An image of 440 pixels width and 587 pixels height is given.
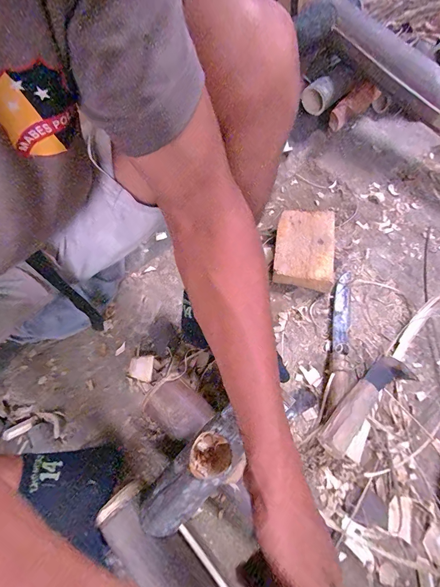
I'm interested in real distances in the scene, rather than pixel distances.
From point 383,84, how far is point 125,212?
708 millimetres

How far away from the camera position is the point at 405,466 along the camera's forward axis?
0.476 metres

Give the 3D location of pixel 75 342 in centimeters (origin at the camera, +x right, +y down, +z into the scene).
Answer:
(-28.1, 9.6, 60.3)

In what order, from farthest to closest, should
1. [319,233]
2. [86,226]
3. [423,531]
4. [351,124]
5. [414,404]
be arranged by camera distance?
1. [351,124]
2. [319,233]
3. [414,404]
4. [423,531]
5. [86,226]

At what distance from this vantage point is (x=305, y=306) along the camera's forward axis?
2.031 ft

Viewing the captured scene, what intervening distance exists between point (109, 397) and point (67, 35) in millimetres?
526

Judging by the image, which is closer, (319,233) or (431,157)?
(319,233)

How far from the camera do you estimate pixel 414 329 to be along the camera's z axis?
0.559 metres

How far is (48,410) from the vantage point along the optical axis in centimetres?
55.2

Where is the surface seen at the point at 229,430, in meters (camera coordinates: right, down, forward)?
(0.014, 0.189, 0.427)

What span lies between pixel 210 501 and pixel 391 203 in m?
0.710

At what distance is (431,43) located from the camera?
2.636 feet

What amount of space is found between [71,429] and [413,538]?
556 millimetres

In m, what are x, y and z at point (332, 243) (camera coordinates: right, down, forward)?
(0.223, -0.099, 0.619)

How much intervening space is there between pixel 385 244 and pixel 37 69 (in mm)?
678

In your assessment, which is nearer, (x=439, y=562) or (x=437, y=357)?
(x=439, y=562)

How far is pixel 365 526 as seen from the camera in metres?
0.444

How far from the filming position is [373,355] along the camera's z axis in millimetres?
561

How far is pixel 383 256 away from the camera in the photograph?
2.150 feet

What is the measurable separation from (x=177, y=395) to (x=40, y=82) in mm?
434

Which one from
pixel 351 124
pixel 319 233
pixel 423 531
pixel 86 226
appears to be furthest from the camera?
pixel 351 124

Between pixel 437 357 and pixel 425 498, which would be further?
pixel 437 357

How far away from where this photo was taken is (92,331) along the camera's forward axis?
1.984 ft
